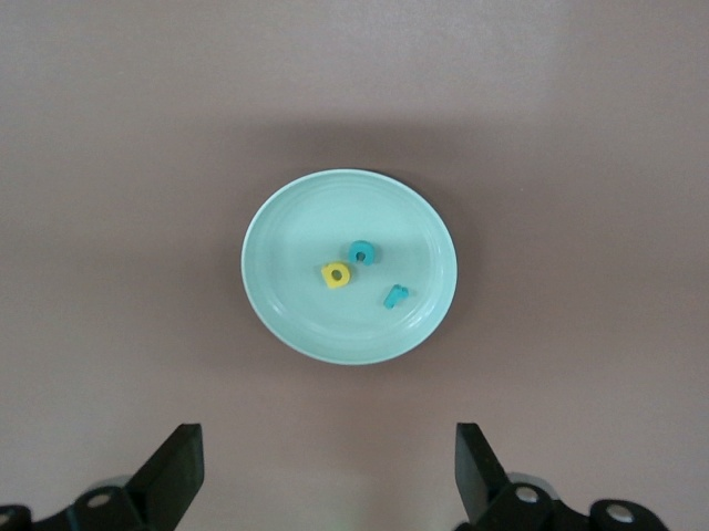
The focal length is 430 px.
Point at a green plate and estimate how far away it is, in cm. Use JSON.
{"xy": [304, 229], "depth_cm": 39.6}
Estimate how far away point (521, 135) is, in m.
0.354
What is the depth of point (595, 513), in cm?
9.7
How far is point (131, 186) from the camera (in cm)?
39.4
